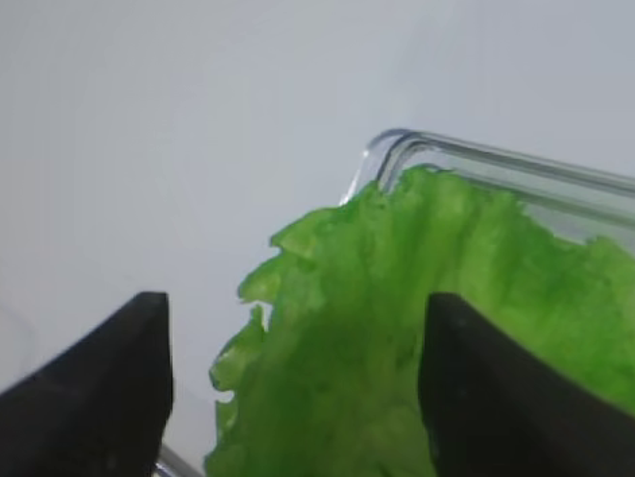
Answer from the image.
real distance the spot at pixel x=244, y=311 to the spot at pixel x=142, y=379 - 177 mm
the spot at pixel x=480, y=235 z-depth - 176 mm
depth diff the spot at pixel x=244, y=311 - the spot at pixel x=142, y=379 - 176 mm
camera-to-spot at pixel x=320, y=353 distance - 153 mm
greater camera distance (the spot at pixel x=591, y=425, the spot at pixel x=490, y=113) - the spot at pixel x=490, y=113
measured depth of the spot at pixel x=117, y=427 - 92 mm
